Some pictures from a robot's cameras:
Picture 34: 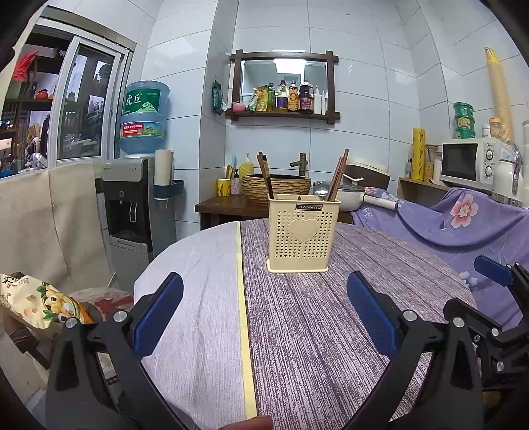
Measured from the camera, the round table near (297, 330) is 10 inches away.
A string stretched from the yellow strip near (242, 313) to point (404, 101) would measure 67 inches.
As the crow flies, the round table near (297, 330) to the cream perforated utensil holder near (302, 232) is 8 inches.
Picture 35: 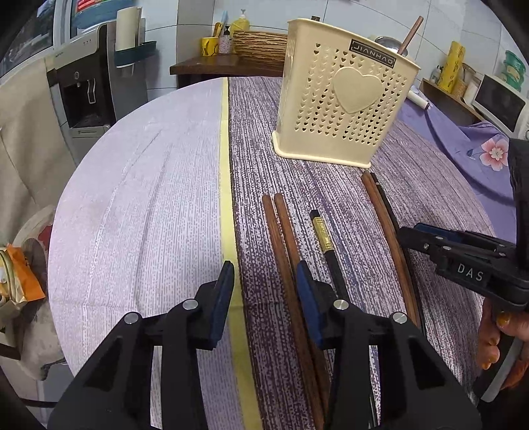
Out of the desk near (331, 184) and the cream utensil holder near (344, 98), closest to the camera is the cream utensil holder.
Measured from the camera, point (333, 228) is 7 inches away.
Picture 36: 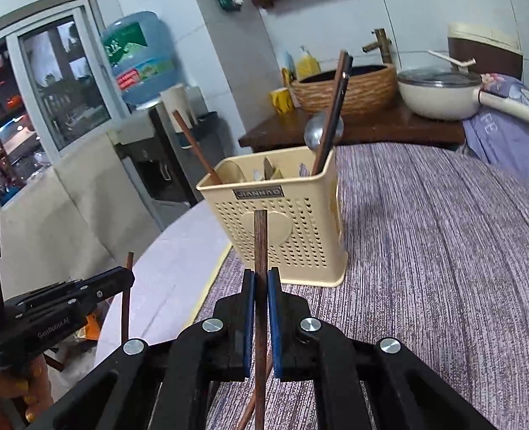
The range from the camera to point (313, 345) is 3 inches.
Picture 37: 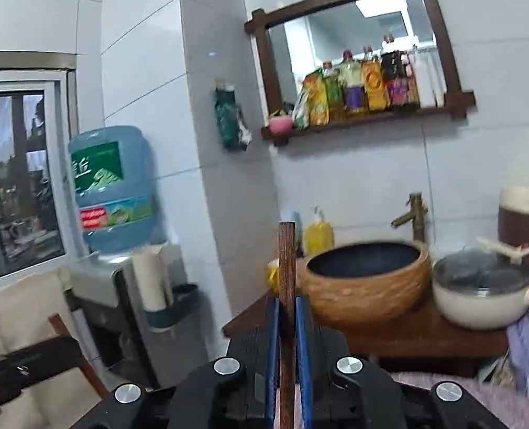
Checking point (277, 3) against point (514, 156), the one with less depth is point (514, 156).
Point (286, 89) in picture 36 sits 42 inches from the camera.
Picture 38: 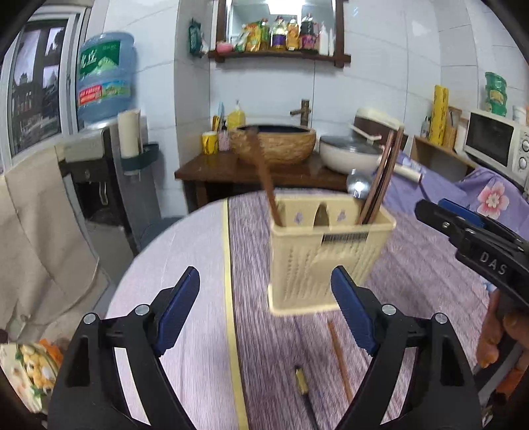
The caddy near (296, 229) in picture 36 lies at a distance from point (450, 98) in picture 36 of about 24 inches.
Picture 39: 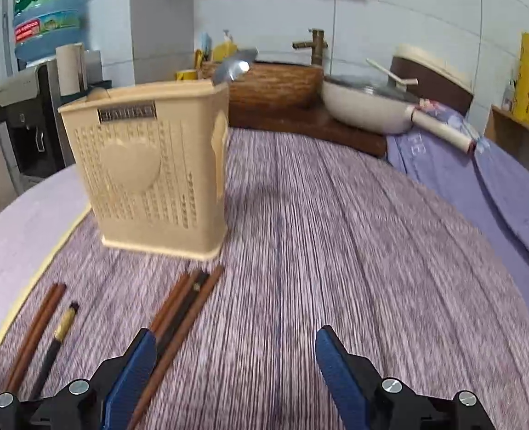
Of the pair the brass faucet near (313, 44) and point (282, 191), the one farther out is the brass faucet near (313, 44).
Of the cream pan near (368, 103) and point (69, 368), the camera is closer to point (69, 368).
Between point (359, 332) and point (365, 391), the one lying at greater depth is point (359, 332).
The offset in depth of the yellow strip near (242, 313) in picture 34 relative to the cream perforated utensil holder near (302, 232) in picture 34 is -4 inches.
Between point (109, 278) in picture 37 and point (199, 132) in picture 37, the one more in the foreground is point (109, 278) in picture 37.
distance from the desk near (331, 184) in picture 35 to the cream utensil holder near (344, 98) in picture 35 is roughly 4 inches
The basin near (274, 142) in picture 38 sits 28 inches from the camera.
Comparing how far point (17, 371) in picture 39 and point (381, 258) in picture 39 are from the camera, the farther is point (381, 258) in picture 39.
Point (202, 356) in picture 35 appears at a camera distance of 4 inches.
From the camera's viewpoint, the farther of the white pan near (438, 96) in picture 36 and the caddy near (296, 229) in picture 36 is the white pan.
